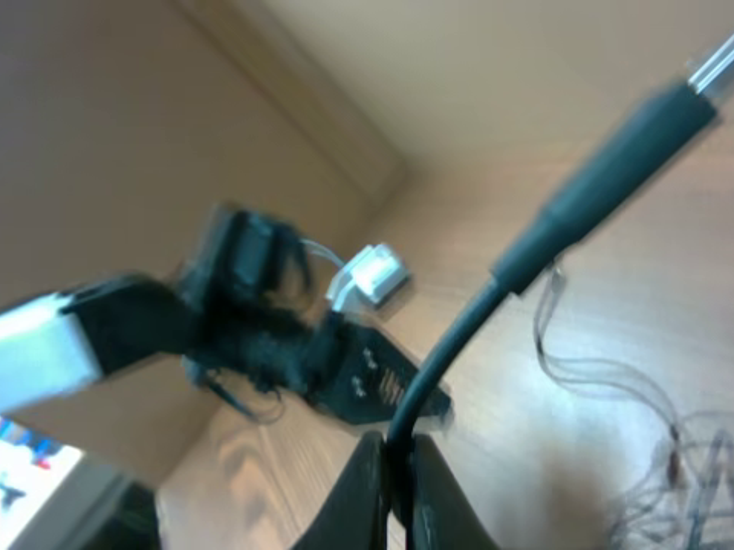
With point <610, 437> set to zero depth, point <546, 66> sits at 13.9 centimetres.
Comparing point <464, 193> and point <531, 249>, the smaller distance from the camera belongs to point <531, 249>.
Seen from the camera, point <383, 280> lies at a depth of 40.1 centimetres.
Point <483, 431> lies at roughly 50.4 centimetres from the camera.
